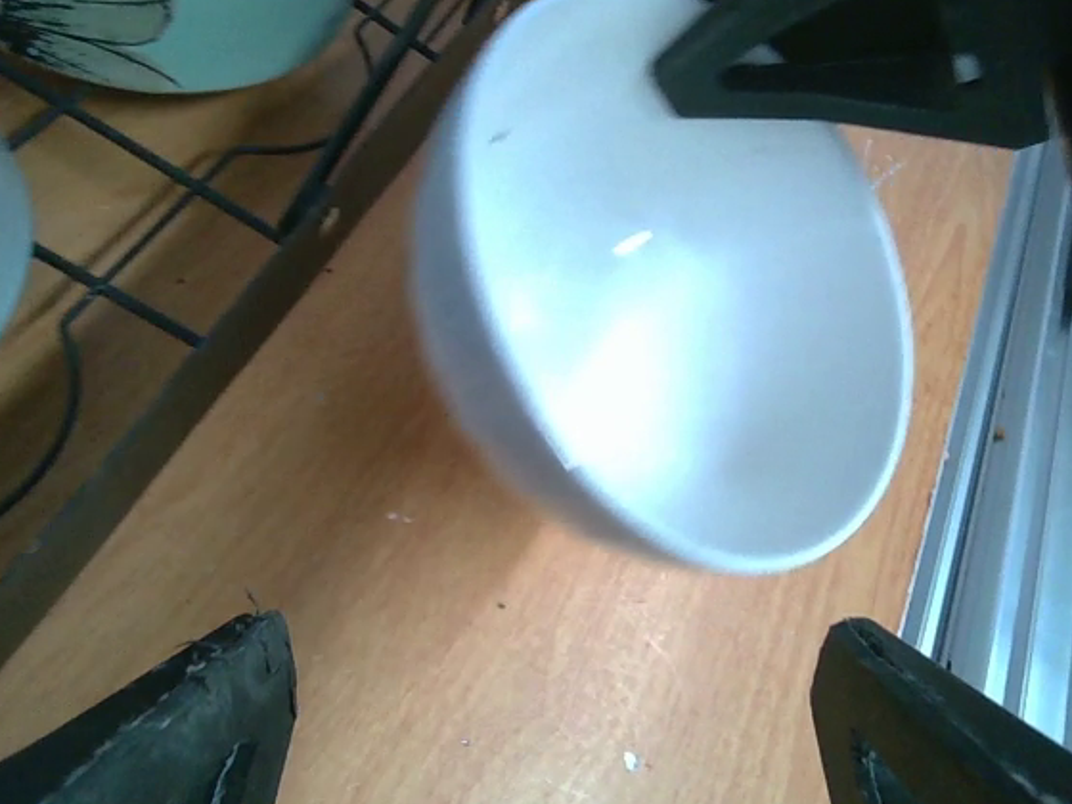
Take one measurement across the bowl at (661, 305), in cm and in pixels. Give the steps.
Physical span ~ 11.6 cm
Edges: (452, 98), (878, 500)
Span in the image = sqrt((878 - 452)**2 + (500 - 98)**2) = 586 px
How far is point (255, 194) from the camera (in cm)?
21.9
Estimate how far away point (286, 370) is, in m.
0.204
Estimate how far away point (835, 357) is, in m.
0.183
